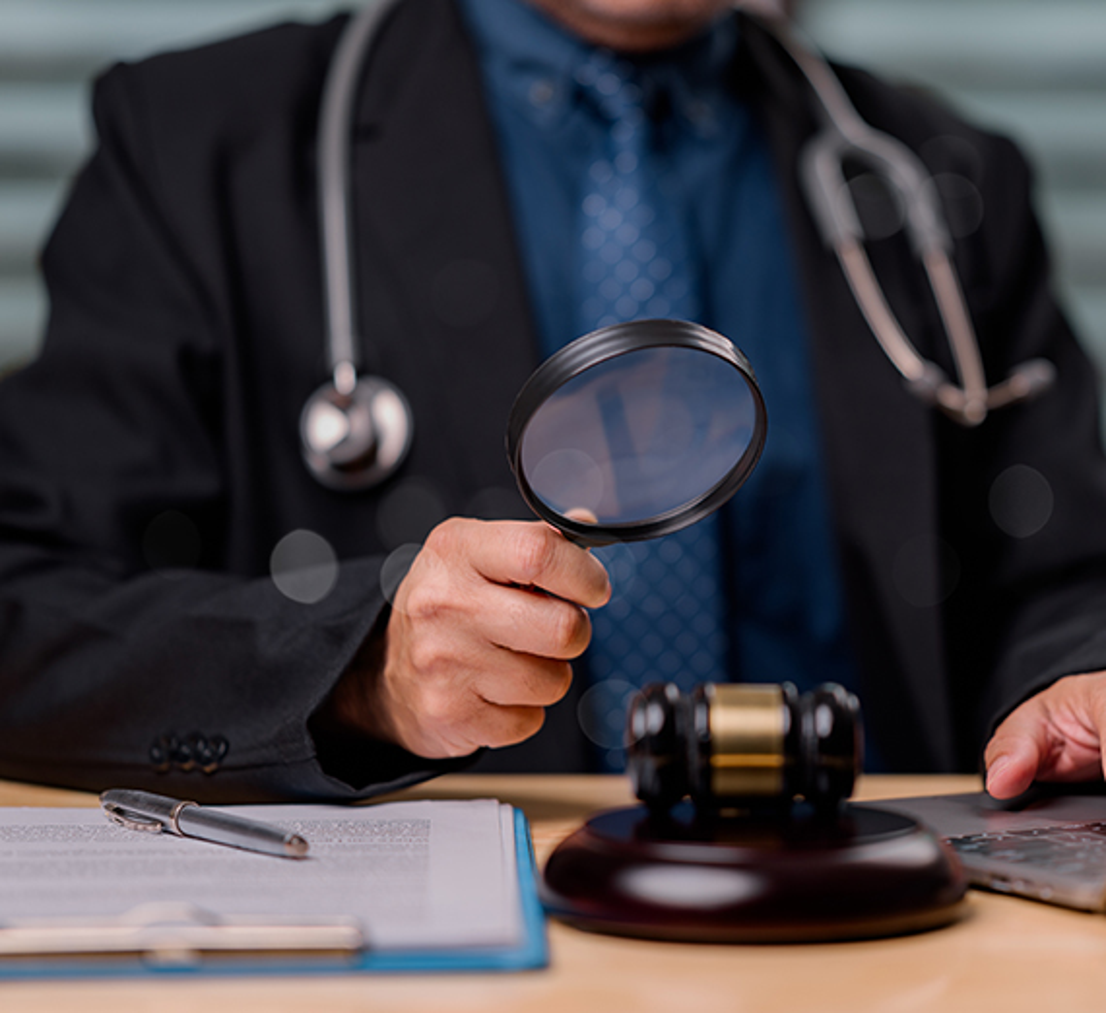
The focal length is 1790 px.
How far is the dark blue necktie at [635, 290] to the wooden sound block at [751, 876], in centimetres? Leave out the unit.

50.2

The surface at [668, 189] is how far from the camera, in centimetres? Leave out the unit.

105.2

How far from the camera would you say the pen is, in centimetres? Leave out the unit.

63.5

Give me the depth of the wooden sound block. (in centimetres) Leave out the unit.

56.3

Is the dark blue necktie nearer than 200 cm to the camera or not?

yep

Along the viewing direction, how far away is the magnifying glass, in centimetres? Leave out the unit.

64.7

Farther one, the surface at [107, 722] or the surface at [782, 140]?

surface at [782, 140]

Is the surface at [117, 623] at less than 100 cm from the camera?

yep

